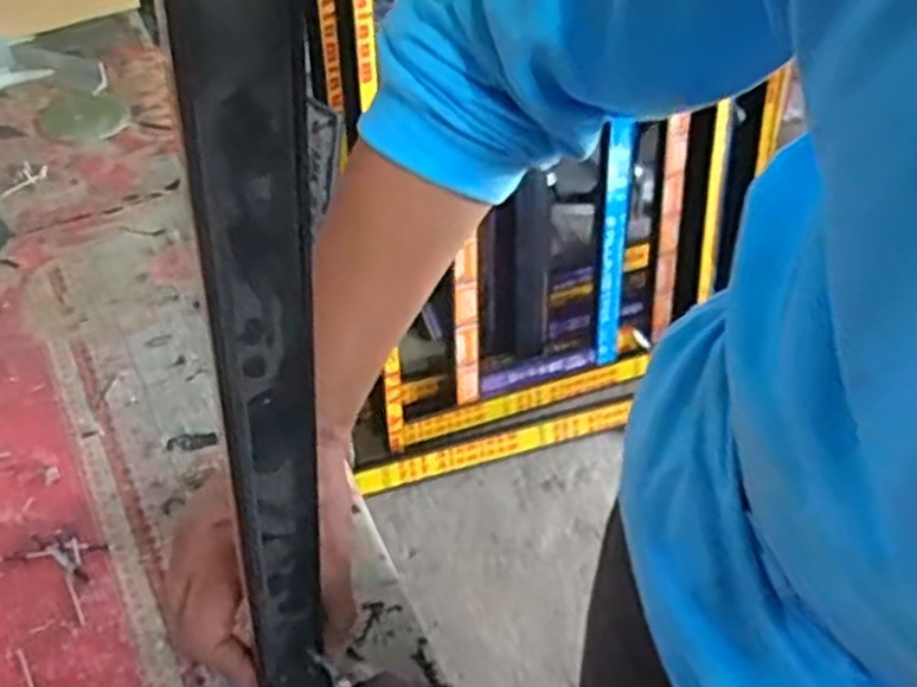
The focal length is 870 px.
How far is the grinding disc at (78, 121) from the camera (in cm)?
87.8
